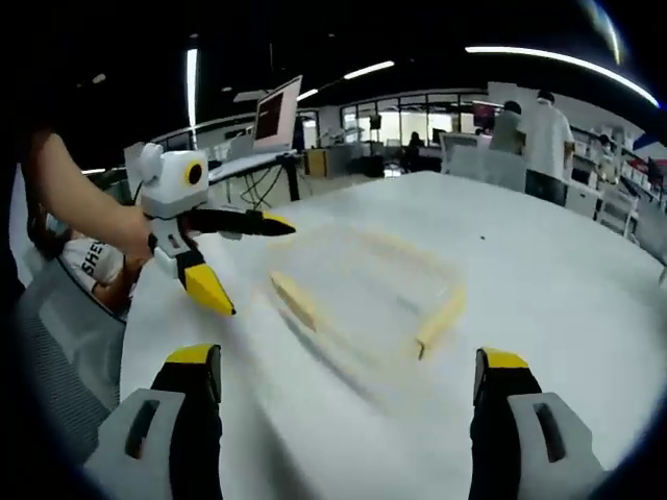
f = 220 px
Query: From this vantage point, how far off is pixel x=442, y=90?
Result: 390.9 cm
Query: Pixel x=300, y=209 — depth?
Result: 56.6 cm
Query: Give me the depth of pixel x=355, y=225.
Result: 43.6 cm
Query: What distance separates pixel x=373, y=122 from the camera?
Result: 430.2 cm
